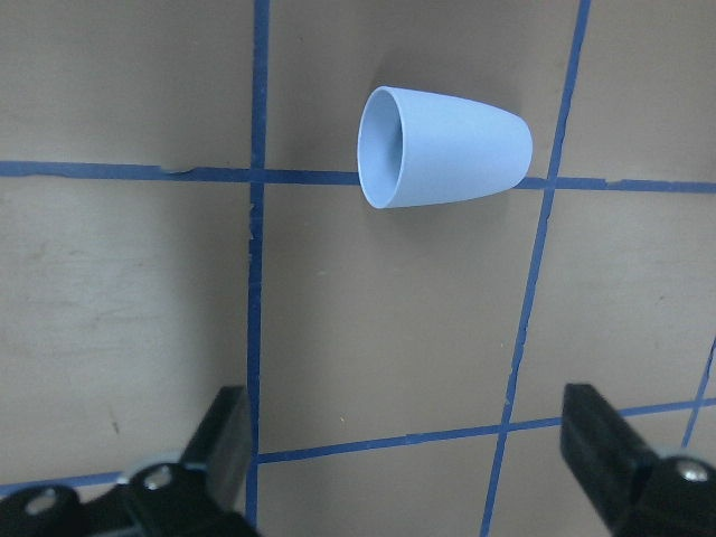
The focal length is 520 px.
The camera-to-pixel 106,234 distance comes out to 35.1 centimetres.
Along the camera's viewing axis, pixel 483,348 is 46.8 centimetres out.
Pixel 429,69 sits 37.6 centimetres from the camera.
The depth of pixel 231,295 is 38.9 centimetres.
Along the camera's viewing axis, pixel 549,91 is 40.5 centimetres out.
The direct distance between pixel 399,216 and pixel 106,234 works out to 20.8 centimetres.
